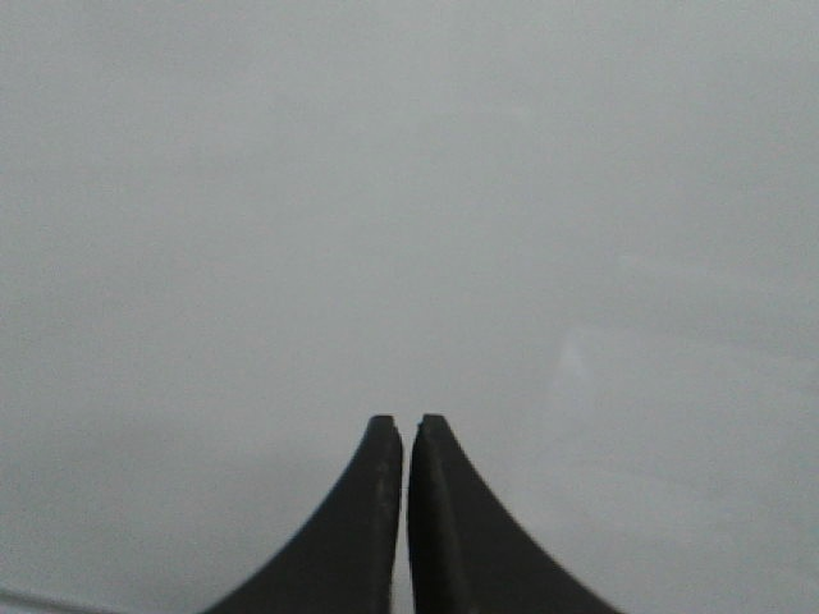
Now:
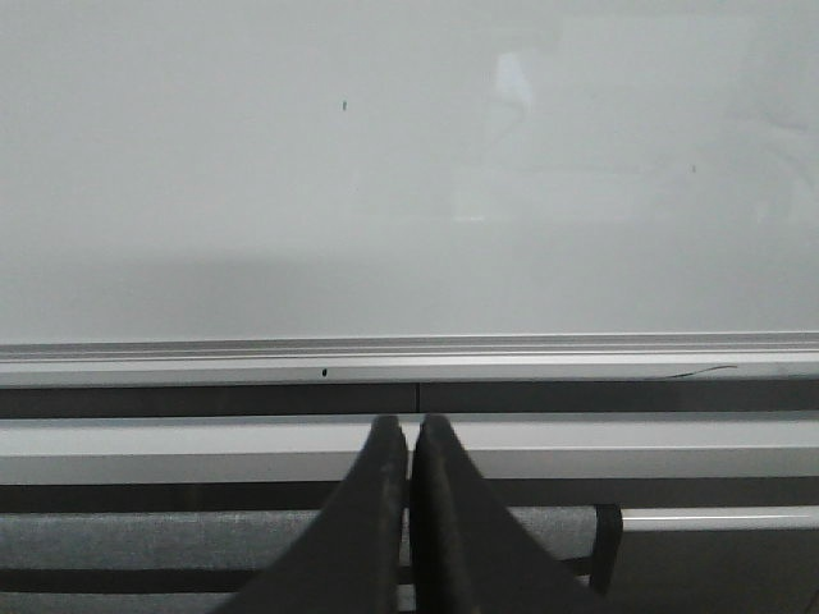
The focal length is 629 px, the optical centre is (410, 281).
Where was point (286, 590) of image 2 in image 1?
on the gripper
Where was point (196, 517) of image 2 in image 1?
out of view
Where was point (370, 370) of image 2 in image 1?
out of view
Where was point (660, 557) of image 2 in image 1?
out of view
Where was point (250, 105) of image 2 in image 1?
hidden
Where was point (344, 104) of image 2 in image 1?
hidden
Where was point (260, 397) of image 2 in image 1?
out of view
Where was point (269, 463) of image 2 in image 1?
out of view
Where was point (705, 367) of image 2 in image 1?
out of view
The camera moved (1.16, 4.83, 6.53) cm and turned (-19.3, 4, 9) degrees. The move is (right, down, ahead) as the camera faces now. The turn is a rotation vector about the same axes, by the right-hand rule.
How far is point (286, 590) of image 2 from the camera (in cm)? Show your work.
Same point in image 1: it moves with the camera, so can't triangulate
Depth by eye: about 6.3 cm
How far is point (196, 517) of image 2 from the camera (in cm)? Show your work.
Same point in image 1: out of view, so can't triangulate
Depth by eye: about 27.2 cm
